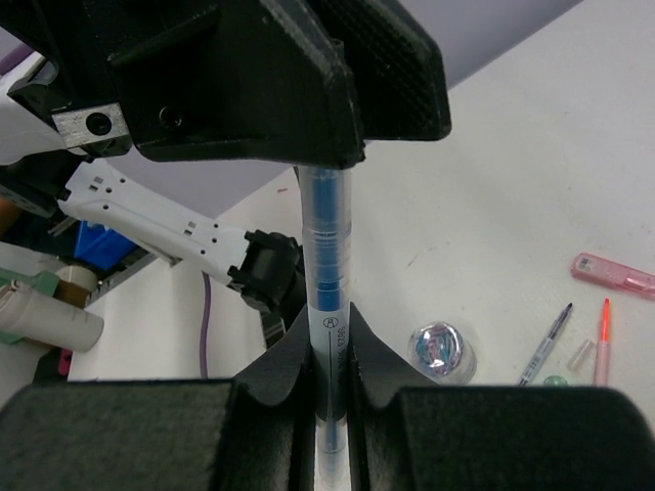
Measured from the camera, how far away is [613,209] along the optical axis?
433 mm

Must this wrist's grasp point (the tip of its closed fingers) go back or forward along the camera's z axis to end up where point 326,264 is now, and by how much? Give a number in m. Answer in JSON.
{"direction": "back", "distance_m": 0.063}

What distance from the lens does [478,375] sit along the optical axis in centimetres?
42.0

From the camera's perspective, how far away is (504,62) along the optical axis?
0.626m

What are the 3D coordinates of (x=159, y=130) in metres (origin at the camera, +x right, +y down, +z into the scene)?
(-0.043, -0.029, 0.097)

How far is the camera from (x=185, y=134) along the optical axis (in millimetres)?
93

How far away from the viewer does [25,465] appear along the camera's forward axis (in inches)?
1.18

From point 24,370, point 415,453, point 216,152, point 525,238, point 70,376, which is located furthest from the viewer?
point 24,370

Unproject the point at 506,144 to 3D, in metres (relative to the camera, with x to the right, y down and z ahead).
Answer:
(0.233, -0.146, 0.547)

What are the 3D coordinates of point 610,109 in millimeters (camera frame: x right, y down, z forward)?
(341, -176, 493)

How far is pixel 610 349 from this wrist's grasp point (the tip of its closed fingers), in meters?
0.349

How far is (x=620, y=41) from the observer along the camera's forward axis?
0.535 metres

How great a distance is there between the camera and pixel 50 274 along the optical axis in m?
2.139

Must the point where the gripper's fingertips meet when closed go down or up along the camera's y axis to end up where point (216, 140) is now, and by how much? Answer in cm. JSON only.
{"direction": "up", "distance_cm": 3.9}

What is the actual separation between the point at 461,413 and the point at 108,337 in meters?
0.906

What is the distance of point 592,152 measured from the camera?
478mm

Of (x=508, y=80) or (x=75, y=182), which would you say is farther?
(x=508, y=80)

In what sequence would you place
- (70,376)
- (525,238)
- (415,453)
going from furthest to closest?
1. (70,376)
2. (525,238)
3. (415,453)

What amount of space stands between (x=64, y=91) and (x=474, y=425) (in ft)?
0.413

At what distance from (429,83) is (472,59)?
0.738 meters

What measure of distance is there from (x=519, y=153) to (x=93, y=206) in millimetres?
515

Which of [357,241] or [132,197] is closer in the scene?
[132,197]

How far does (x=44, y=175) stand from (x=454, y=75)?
62.5 cm

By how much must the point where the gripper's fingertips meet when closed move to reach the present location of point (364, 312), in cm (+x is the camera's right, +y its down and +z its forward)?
(4.0, 6.2, 38.1)

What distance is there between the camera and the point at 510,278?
17.85 inches

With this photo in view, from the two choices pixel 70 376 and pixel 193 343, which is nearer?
pixel 193 343

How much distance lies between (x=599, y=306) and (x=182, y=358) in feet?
1.932
